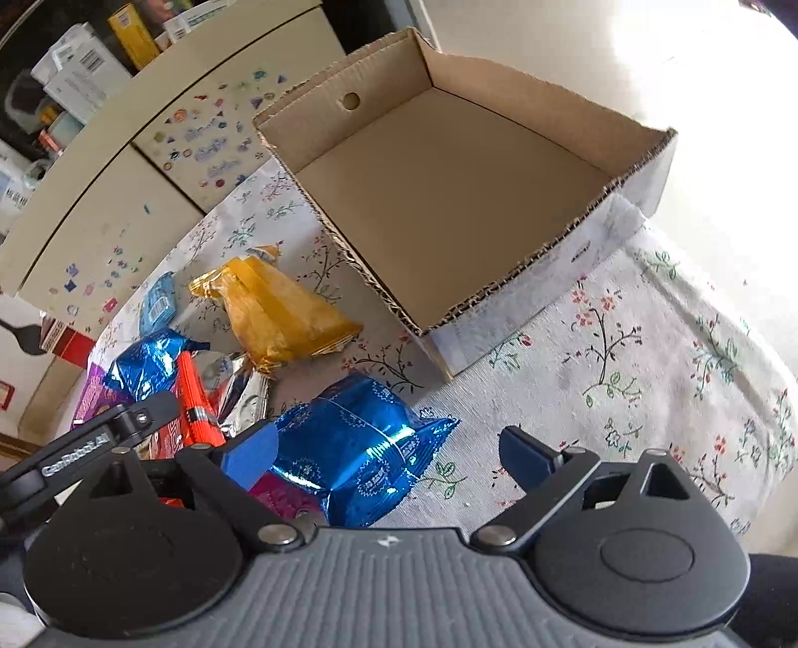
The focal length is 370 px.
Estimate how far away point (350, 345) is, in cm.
25.7
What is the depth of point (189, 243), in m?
0.41
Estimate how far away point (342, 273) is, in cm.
28.7
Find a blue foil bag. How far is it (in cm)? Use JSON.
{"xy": [353, 446], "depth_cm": 16.9}
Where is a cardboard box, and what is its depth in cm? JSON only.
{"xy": [469, 185], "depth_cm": 26.9}
